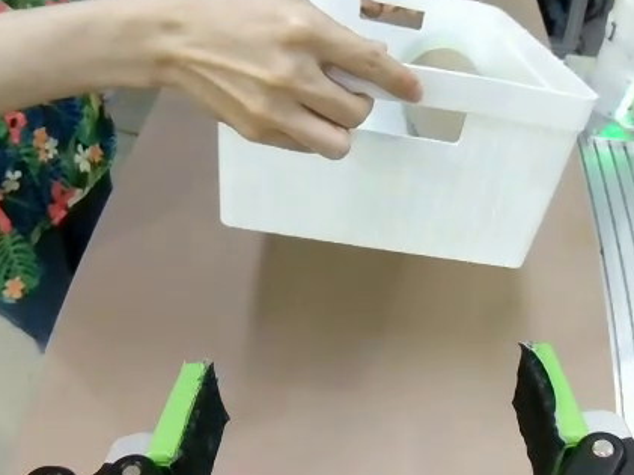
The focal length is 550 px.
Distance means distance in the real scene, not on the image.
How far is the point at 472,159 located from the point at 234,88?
0.583 ft

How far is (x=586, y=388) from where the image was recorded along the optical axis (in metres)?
0.488

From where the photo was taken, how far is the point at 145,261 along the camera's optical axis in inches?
23.93

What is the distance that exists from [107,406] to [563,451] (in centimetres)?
50.2

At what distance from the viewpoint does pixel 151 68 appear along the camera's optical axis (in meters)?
0.267

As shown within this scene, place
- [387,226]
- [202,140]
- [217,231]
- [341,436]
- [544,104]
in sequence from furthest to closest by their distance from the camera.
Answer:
[202,140], [217,231], [341,436], [387,226], [544,104]

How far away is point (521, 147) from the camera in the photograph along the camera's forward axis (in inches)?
13.73

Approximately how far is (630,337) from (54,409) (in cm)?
71.5

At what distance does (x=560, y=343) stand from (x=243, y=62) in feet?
1.430

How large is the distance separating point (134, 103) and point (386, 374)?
6.574ft

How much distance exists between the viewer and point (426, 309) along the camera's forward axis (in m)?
0.553

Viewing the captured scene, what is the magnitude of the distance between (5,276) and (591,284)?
2.296 ft

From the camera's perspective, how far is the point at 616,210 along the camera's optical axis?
0.780 meters

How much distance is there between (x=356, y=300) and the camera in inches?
22.27

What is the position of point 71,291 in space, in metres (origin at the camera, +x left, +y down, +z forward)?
(0.283, 0.066, 0.588)

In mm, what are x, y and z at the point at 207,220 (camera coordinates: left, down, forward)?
(130, -19, 636)

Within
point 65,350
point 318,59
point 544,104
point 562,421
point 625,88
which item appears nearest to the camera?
point 562,421

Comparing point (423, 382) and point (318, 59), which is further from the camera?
point (423, 382)

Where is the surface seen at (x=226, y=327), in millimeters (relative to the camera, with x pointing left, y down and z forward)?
(93, 94, 555)

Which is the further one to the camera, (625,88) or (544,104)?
(625,88)

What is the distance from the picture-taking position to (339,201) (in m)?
0.399

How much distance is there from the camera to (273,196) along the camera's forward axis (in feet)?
1.327

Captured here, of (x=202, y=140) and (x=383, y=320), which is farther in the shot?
(x=202, y=140)
